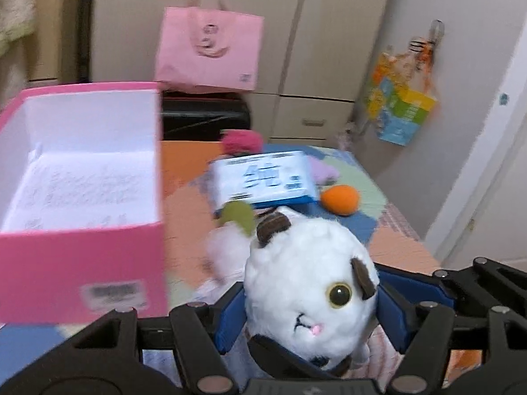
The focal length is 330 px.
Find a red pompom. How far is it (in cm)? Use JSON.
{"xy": [242, 142], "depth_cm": 42.9}
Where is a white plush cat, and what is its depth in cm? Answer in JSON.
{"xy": [306, 287], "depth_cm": 12.3}
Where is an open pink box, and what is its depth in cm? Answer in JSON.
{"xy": [57, 248], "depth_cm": 16.8}
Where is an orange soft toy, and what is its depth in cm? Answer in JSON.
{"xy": [340, 200], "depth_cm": 42.2}
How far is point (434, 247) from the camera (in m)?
1.032
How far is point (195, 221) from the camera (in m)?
0.365
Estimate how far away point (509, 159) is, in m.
0.832
